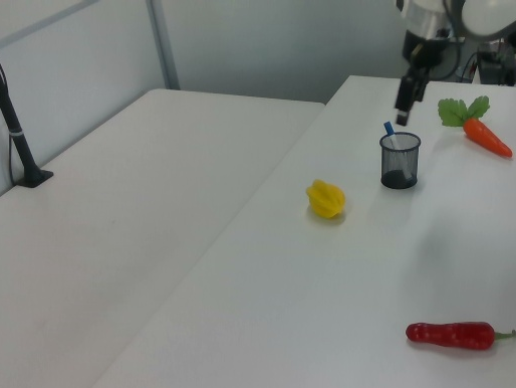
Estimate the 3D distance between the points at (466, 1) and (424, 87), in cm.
30.3
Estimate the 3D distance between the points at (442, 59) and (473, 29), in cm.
17.1
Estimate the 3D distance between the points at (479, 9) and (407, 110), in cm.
24.4
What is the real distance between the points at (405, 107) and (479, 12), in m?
0.241
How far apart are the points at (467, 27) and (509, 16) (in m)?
0.060
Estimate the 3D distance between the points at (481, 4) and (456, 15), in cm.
4.9
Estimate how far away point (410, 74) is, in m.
1.056
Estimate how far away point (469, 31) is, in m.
0.887
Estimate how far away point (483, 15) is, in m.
0.853
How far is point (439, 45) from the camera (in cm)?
101.7
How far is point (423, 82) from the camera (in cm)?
107.2
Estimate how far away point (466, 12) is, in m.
0.864
